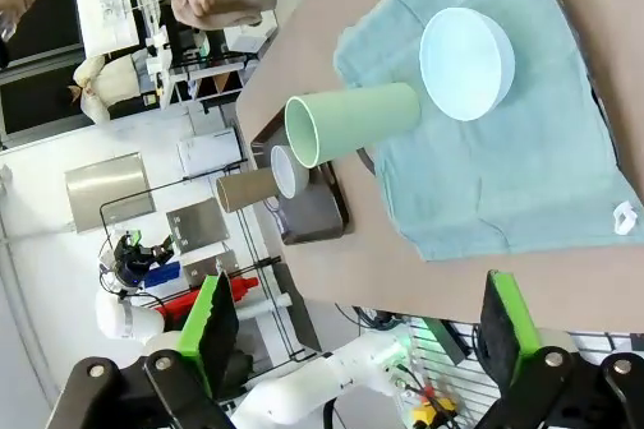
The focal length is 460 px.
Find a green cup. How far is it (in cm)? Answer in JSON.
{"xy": [352, 125], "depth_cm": 53.9}
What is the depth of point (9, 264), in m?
3.794
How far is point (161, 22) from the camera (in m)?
3.492
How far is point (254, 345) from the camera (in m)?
4.796
